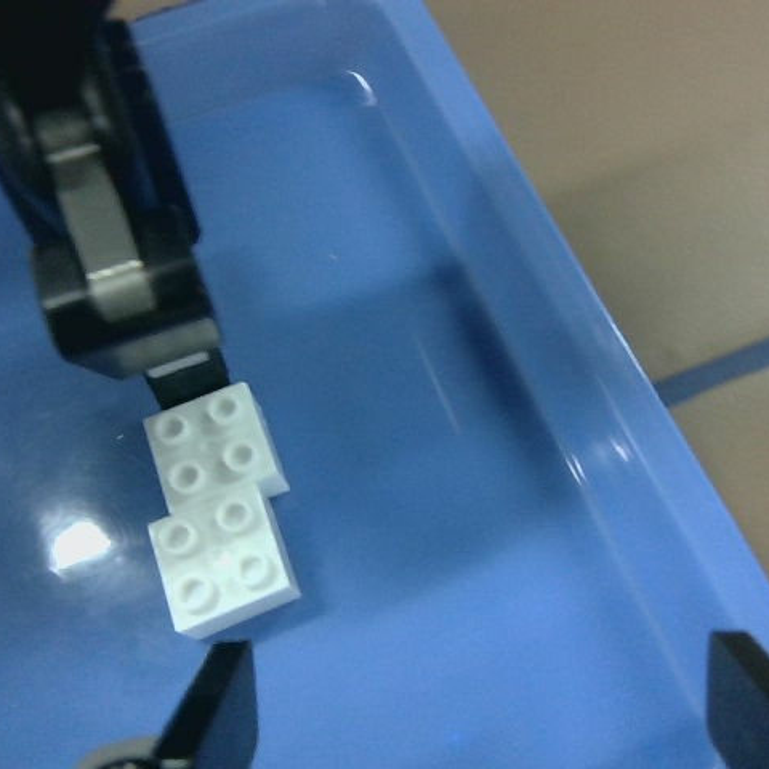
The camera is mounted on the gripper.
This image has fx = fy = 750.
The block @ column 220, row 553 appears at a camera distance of 8 inches.
